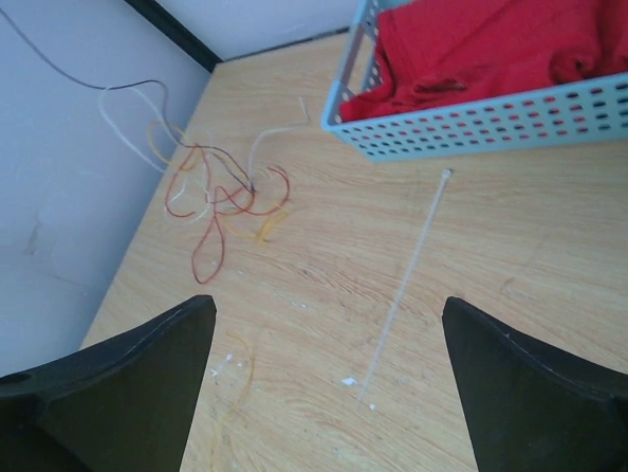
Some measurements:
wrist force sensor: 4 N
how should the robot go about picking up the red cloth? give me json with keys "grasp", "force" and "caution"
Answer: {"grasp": "pinch a raised fold from above", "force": "gentle but firm enough that it doesn't slip", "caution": "lift slowly so it doesn't snag on the container's holes or drag it along"}
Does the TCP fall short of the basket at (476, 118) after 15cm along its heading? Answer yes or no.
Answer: yes
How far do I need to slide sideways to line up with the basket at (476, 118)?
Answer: That's 11.4cm right.
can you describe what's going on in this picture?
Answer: the camera looks down at a light wood-look surface with two dark gripper fingers at the bottom edge. there's a pale blue plastic basket with red fabric in it at the top right, and a messy tangle of red, yellow and white wires or strings over on the left. a thin white stick-like thing lies near the middle, and a pale wall runs along the left side.
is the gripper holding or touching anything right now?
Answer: no, the fingers are open and there's nothing held between them.
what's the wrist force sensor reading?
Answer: it reads 4 N
